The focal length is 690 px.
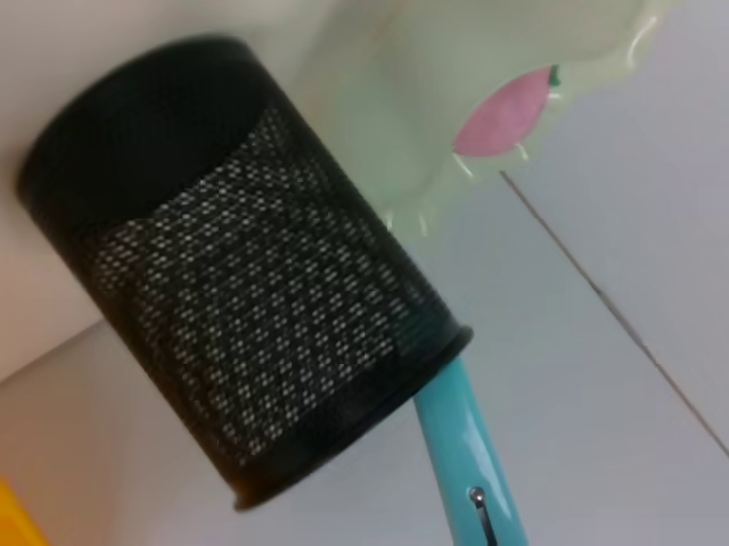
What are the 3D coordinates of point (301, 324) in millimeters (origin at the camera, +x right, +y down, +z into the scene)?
(-16, 12, 159)

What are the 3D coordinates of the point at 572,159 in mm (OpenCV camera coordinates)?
(136, -78, 472)

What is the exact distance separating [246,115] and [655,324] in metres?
0.359

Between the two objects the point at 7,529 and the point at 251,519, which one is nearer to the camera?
the point at 7,529

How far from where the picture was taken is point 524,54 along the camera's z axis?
0.201 metres

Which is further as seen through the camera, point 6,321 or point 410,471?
point 410,471

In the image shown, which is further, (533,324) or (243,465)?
(533,324)

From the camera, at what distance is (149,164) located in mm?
163

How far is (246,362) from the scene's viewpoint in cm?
16.0

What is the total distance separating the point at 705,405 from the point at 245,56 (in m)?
0.385

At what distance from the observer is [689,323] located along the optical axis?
45.9 centimetres

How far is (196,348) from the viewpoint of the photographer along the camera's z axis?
0.164 metres

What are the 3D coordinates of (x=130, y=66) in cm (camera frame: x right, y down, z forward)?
(-5.7, -5.0, 16.5)

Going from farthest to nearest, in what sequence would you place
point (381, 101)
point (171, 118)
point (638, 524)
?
point (638, 524)
point (381, 101)
point (171, 118)

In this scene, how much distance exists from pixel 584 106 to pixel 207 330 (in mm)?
399

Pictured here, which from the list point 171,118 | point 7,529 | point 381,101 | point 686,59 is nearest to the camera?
point 7,529

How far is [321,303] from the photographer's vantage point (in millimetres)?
162

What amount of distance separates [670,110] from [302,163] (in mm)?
416

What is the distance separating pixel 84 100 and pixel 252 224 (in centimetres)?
4.9

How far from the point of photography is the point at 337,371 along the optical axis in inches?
6.23

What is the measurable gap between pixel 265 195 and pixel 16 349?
20.1cm

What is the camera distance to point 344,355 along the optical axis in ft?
0.522

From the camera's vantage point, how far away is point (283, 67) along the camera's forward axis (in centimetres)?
22.4
